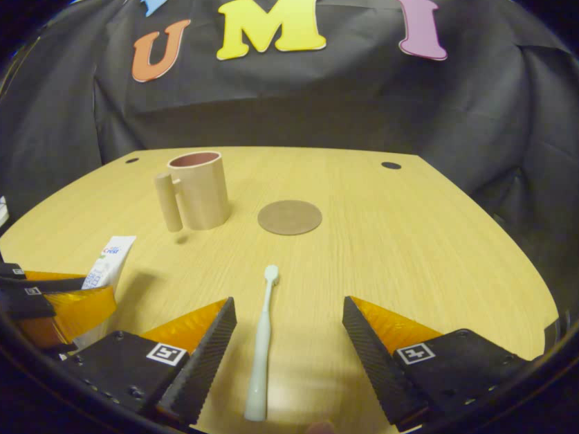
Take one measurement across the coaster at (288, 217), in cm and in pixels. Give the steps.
Real size ≈ 8.6 cm
Edge pixels: (258, 217), (322, 217)
Size in pixels = 322 − 258 = 64 px
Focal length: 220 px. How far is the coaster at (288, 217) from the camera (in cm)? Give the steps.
Distance = focal length × real size ÷ size in pixels = 220 × 8.6 ÷ 64 = 29.6 cm
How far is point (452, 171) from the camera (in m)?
0.558
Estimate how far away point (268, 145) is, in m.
0.683
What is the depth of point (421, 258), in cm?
20.7
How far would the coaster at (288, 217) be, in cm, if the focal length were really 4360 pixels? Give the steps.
Distance = focal length × real size ÷ size in pixels = 4360 × 8.6 ÷ 64 = 585.9 cm
